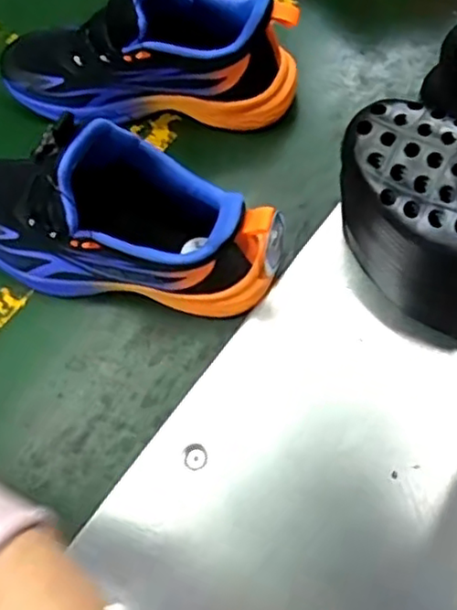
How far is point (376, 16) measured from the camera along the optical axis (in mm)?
600

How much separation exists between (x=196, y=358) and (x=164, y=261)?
96 mm

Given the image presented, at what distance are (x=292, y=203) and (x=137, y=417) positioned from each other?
0.689 feet

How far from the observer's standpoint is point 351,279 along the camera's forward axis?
47.9 centimetres

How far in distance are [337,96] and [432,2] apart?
0.15 m

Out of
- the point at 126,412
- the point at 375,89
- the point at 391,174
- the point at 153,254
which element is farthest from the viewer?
the point at 375,89

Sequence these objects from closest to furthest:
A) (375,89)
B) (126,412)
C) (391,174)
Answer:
(391,174) < (126,412) < (375,89)

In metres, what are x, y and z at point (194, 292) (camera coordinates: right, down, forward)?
(-0.023, -0.011, 0.473)

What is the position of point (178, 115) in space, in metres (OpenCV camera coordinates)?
(-0.044, -0.173, 0.579)

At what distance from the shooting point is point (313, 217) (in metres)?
0.53

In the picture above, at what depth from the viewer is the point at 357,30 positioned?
601mm

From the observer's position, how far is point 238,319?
496mm

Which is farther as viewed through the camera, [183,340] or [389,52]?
[389,52]

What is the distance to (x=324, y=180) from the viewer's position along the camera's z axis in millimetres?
536

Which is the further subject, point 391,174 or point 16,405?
point 16,405

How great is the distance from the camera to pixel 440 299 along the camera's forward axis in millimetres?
416

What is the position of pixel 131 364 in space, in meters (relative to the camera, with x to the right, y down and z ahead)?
(-0.071, 0.043, 0.510)

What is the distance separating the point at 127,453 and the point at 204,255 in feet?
0.53

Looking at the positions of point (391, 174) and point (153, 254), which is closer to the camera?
point (391, 174)

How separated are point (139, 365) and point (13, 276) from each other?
0.416ft

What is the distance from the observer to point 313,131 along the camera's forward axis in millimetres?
578

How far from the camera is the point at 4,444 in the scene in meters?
0.50

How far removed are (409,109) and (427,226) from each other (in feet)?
0.25
